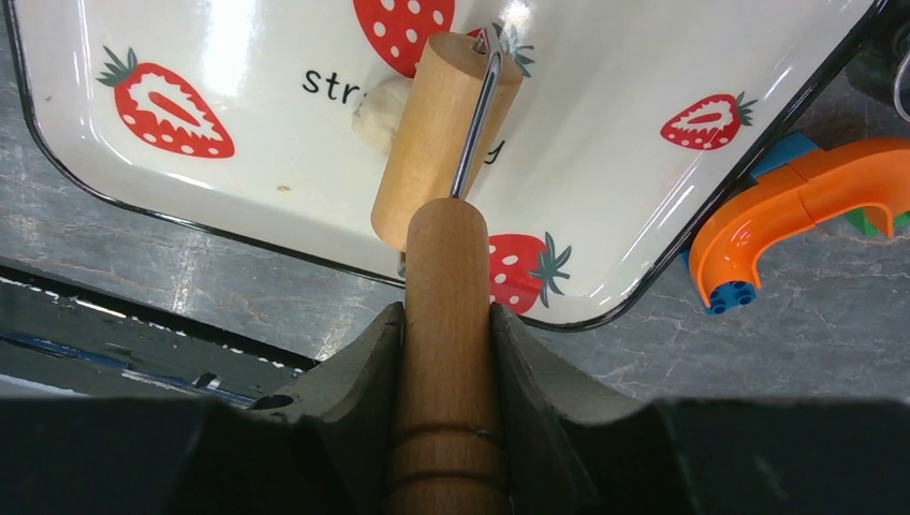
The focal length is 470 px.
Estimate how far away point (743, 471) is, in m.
0.031
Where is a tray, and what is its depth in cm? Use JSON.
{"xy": [194, 96], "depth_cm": 23.5}
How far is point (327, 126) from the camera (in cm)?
24.6
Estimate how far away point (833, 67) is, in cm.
21.8
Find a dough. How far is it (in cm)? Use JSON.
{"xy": [377, 115], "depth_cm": 23.0}
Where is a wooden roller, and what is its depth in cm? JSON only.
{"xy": [427, 145], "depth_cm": 18.6}
